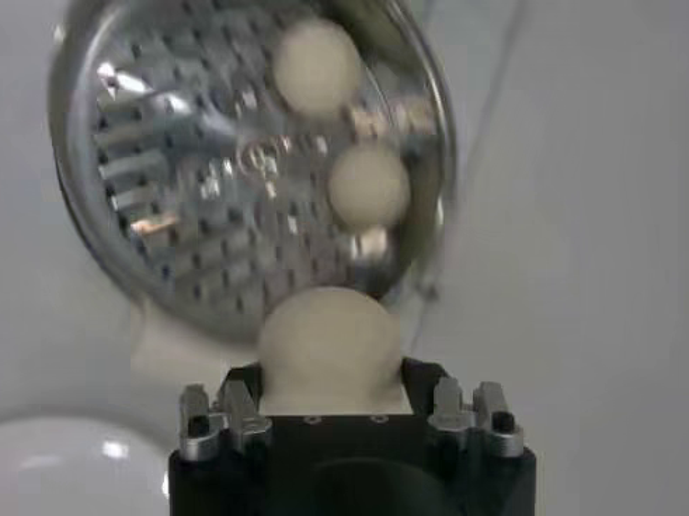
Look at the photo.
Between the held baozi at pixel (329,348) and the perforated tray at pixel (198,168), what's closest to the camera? The held baozi
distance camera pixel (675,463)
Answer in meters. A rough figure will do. 0.80 m
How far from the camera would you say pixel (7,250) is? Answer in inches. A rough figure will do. 16 in
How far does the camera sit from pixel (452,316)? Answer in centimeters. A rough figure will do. 64 cm
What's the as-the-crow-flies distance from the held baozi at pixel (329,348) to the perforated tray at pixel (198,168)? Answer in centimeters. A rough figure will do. 20 cm
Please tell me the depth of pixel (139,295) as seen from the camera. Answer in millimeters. 308 mm
